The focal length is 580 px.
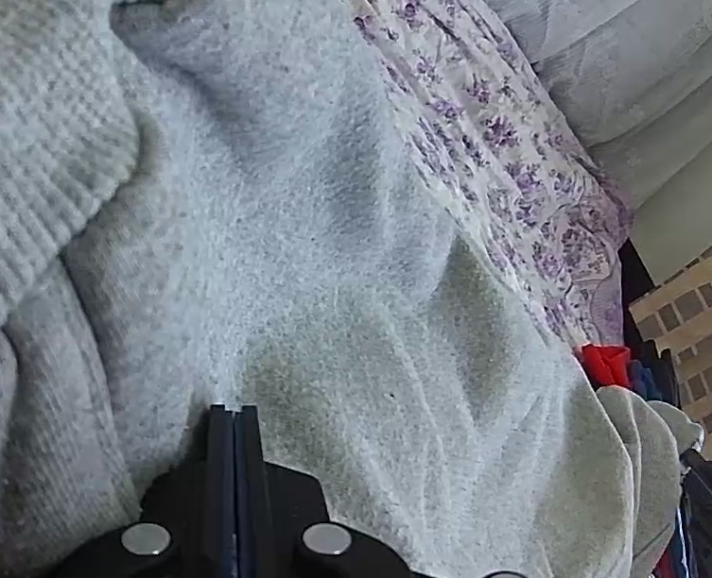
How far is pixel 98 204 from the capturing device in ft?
0.222

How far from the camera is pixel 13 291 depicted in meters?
0.060

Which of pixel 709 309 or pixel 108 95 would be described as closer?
pixel 108 95

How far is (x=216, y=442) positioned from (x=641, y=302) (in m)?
1.031

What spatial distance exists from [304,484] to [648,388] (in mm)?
689

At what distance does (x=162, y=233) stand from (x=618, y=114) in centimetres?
114.2

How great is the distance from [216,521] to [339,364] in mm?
93

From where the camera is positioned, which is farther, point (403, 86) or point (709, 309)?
point (709, 309)

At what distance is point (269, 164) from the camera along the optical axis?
13.8cm

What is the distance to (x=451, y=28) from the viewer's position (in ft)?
2.497

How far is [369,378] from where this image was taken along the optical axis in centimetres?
17.5

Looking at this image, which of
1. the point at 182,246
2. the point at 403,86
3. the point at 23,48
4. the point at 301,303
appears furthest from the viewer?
the point at 403,86

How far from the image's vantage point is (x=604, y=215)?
1.044 meters

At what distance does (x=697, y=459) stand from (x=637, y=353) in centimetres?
31.1

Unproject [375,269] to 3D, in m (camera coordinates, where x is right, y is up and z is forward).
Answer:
(0.007, 0.006, 0.193)

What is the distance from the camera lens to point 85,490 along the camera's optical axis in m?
0.068

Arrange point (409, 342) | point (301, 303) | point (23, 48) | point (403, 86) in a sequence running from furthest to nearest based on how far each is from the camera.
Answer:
point (403, 86)
point (409, 342)
point (301, 303)
point (23, 48)

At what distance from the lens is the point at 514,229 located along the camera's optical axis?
2.710 ft

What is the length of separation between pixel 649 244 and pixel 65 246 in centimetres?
130.4

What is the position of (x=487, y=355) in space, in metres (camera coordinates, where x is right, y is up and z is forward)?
(0.055, -0.027, 0.234)

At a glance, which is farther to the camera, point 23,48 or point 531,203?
point 531,203

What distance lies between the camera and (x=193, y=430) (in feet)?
0.318

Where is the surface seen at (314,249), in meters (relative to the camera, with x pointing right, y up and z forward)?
(-0.012, 0.011, 0.168)
